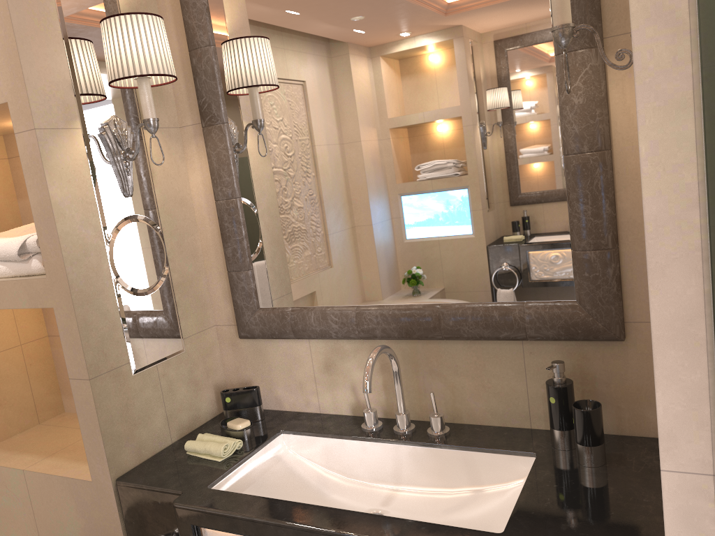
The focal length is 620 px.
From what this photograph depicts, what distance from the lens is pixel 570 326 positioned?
4.80 ft

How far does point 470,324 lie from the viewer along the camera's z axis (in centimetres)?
158

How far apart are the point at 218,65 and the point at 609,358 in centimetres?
132

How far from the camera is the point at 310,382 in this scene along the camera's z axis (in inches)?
74.7

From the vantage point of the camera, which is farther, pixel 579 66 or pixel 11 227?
pixel 11 227

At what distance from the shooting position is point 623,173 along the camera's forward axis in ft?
4.53

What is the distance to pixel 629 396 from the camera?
147 centimetres

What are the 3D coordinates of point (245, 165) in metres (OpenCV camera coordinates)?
(-0.33, -0.30, 1.82)

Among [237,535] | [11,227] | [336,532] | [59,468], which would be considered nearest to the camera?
[336,532]

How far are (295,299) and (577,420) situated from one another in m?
0.86

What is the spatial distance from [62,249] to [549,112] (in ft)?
4.01

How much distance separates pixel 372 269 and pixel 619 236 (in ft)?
2.07

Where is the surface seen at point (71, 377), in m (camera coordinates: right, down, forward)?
(-0.75, 0.29, 1.63)

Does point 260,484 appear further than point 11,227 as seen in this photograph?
No

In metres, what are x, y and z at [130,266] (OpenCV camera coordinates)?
(-0.63, 0.00, 1.73)

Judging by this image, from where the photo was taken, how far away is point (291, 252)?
1.81 m

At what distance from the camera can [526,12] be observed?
1.39 m

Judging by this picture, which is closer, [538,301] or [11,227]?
[538,301]

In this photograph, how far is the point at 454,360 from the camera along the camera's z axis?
166 cm

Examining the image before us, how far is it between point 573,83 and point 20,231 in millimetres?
1586

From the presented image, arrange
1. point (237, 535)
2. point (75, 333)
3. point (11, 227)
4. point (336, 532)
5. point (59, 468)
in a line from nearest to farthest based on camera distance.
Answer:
1. point (336, 532)
2. point (237, 535)
3. point (75, 333)
4. point (59, 468)
5. point (11, 227)

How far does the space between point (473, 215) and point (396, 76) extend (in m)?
0.40

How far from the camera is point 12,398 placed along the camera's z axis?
2118 millimetres
